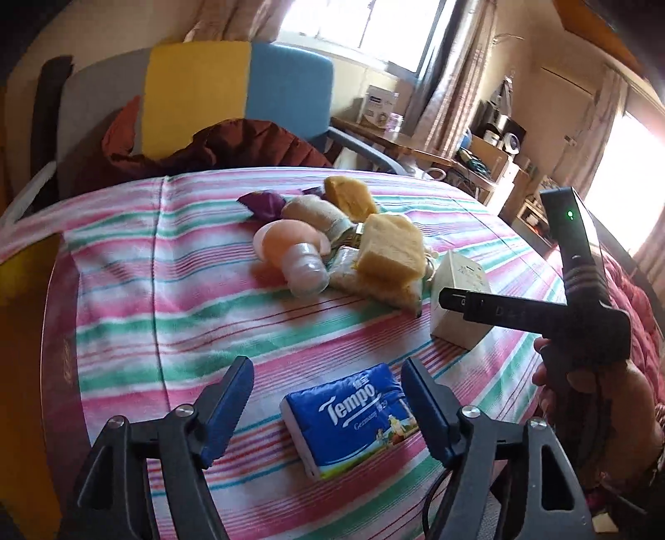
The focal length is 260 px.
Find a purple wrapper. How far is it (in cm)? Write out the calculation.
Pixel: (262, 204)
Edges: (256, 219), (265, 190)
Span in pixels = √((265 − 256)² + (219 − 190)²) = 30 px
Physical span ≈ 3.5 cm
Distance = focal length × physical span / span in pixels = 260 × 3.5 / 30 = 30.3 cm
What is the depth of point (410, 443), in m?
0.149
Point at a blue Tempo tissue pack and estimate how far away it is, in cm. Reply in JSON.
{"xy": [353, 420], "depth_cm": 12.0}
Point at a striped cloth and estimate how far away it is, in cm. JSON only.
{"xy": [166, 291], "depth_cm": 19.3}
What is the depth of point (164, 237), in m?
0.241
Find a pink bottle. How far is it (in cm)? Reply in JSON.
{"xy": [299, 258], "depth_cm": 21.3}
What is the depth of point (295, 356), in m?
0.181
